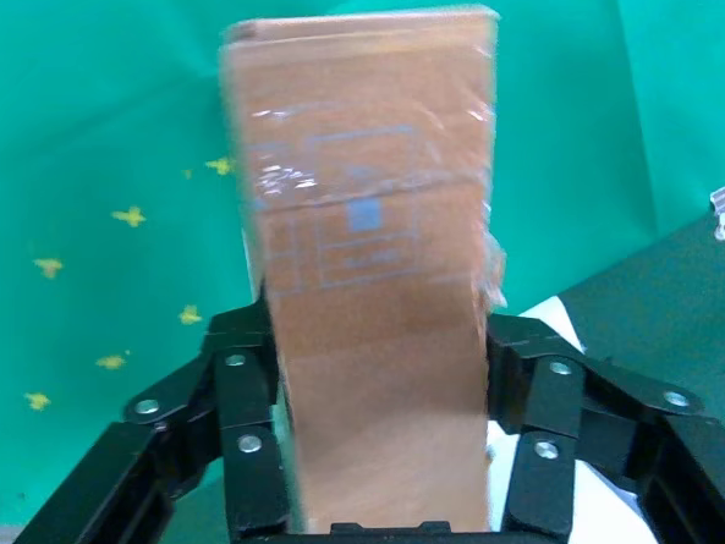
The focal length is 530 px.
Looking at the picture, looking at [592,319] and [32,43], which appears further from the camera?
[592,319]

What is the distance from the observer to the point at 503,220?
1.374ft

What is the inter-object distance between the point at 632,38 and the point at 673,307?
26.7cm

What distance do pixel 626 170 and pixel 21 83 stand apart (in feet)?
1.403

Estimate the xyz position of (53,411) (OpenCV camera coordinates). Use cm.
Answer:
(-22.0, 9.9, 35.9)

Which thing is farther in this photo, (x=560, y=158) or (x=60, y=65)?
(x=560, y=158)

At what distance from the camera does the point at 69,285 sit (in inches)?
13.05

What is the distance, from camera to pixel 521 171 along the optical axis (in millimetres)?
407

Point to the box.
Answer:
[368,216]

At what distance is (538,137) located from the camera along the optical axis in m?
0.401

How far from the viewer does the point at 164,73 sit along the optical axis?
12.01 inches

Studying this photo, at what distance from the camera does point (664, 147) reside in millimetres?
442

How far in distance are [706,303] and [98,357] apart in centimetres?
55.7

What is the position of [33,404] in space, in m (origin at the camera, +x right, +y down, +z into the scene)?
(-0.230, 0.092, 0.353)

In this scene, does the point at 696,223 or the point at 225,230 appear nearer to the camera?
the point at 225,230

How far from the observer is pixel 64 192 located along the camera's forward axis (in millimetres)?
311

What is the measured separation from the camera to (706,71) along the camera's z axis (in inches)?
16.79

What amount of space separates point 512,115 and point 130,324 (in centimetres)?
30.6
